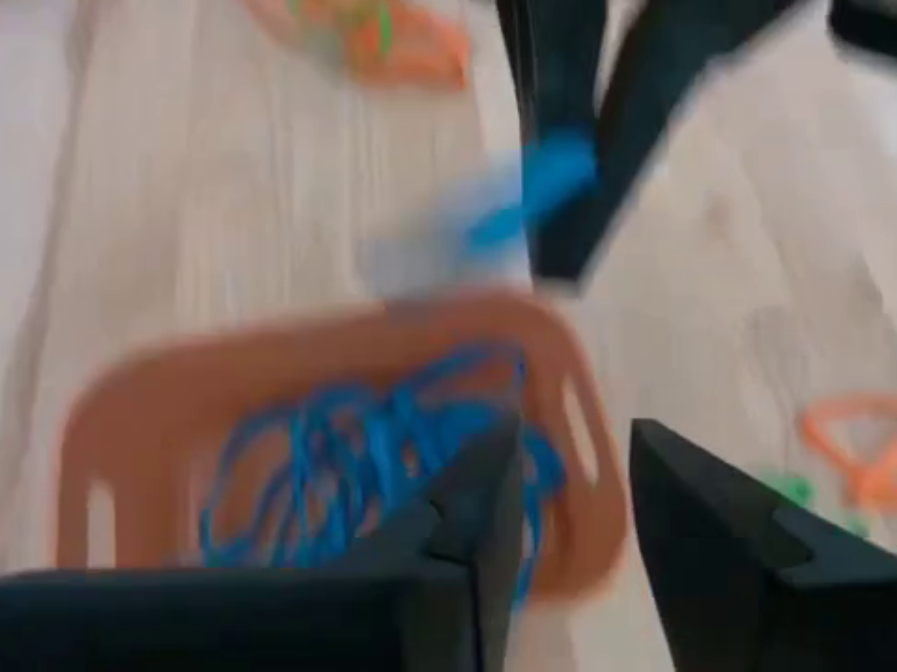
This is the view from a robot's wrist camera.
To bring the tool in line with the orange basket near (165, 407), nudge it left.
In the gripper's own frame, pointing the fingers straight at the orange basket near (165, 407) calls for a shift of 0.129 m to the left and 0.035 m down.
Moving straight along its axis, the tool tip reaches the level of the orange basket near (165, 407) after 0.082 m.
